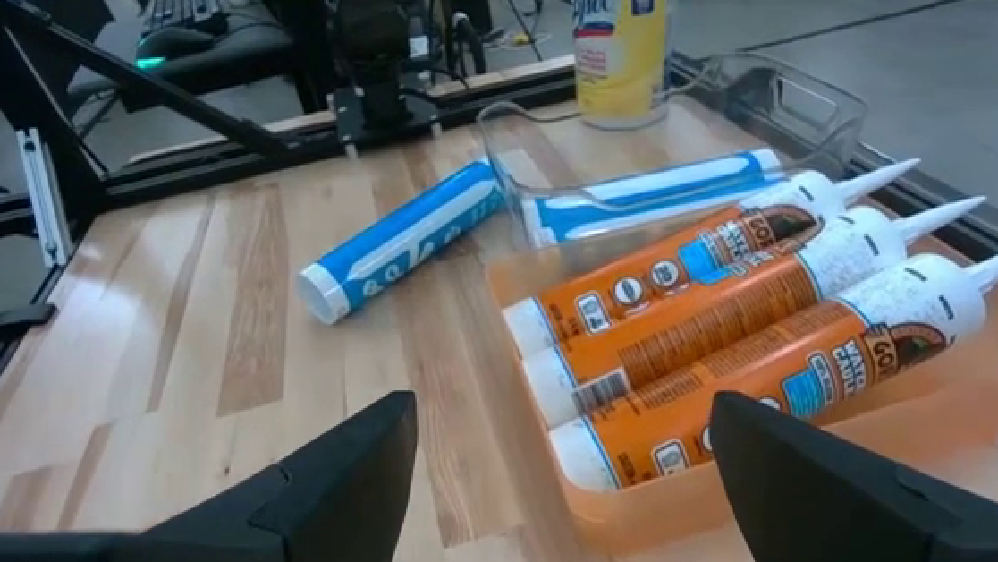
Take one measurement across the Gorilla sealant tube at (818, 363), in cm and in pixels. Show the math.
Actual span: about 4.5 cm
Edges: (795, 315), (837, 402)
Apparent span = sqrt((837 - 795)^2 + (402 - 315)^2) = 97 px
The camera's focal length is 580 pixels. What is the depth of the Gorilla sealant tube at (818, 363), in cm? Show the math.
Depth = focal length * actual span / apparent span = 580 * 4.5 / 97 = 26.9 cm
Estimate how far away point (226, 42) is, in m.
1.050
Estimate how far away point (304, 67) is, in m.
1.063
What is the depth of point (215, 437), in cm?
38.5
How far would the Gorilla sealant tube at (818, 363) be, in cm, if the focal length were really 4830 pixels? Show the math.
Depth = focal length * actual span / apparent span = 4830 * 4.5 / 97 = 224.1 cm
